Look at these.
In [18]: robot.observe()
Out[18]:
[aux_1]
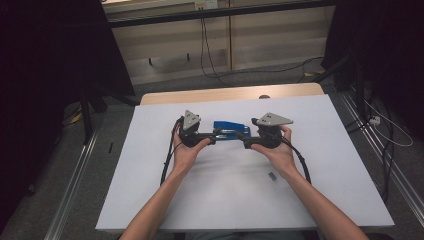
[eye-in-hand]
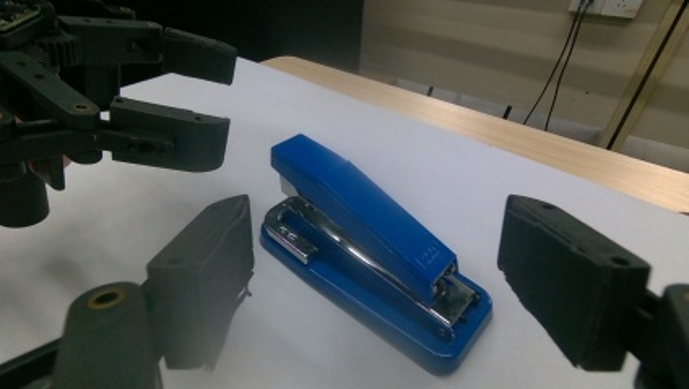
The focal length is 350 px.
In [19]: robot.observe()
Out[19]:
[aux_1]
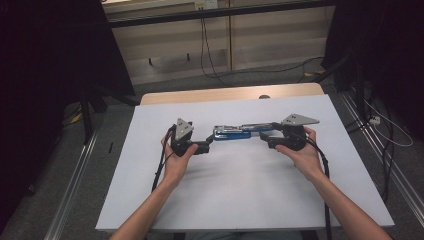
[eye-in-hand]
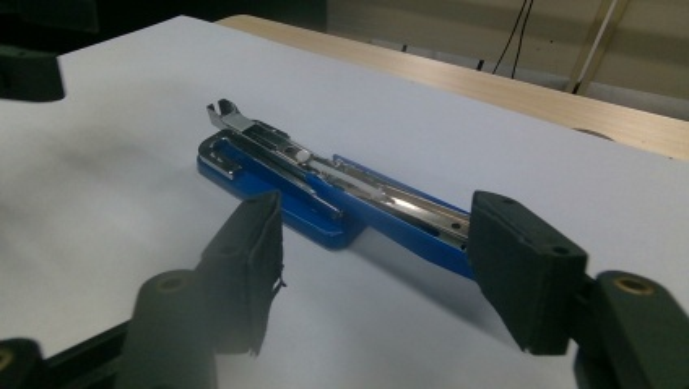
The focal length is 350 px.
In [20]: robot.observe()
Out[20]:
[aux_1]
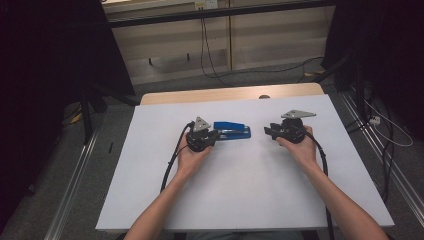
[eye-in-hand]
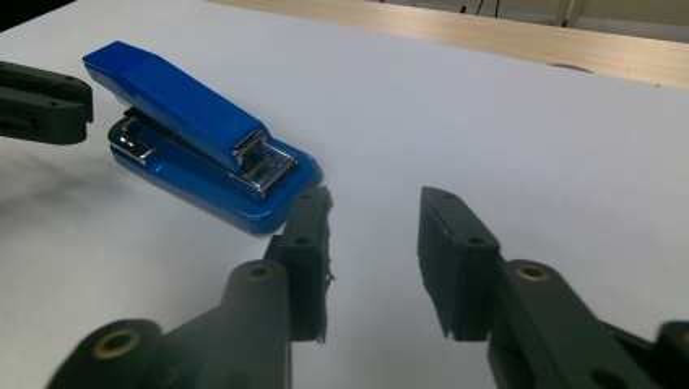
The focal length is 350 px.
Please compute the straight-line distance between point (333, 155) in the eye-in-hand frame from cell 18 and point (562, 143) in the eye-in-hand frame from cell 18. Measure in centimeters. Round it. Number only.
27

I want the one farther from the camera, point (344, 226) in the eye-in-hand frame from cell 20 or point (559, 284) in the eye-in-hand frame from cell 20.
point (344, 226) in the eye-in-hand frame from cell 20

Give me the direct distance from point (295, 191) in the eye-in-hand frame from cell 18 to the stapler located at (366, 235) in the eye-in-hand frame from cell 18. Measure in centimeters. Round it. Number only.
6

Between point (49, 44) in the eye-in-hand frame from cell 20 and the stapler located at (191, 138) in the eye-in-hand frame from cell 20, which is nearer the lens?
stapler located at (191, 138) in the eye-in-hand frame from cell 20

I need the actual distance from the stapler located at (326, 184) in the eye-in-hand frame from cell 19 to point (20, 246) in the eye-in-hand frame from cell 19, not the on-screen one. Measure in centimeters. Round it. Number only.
19

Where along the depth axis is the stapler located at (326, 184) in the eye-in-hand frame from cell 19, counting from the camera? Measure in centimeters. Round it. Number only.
19

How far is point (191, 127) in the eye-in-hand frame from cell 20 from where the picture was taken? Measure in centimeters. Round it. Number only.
16

